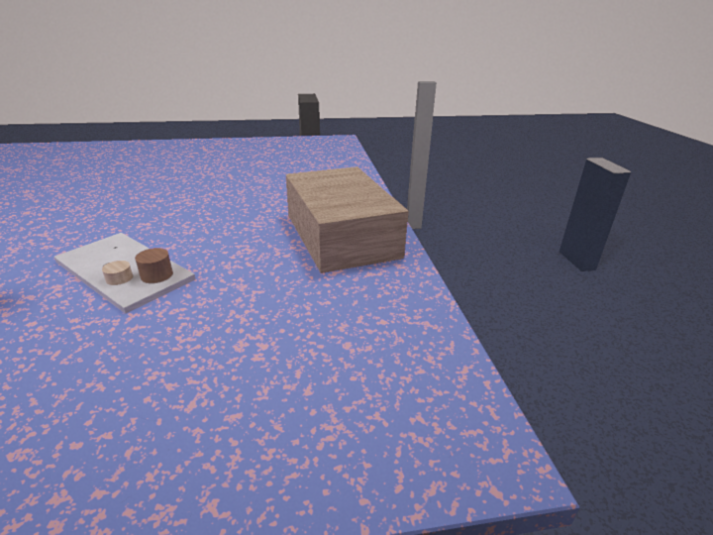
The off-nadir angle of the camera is 59 deg.
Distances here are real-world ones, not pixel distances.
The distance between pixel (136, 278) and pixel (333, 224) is 28 cm.
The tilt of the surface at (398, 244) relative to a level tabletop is 90 deg.
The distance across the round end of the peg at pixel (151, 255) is 4 cm.
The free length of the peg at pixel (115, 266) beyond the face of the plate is 2 cm.
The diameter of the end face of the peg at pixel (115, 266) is 3 cm.
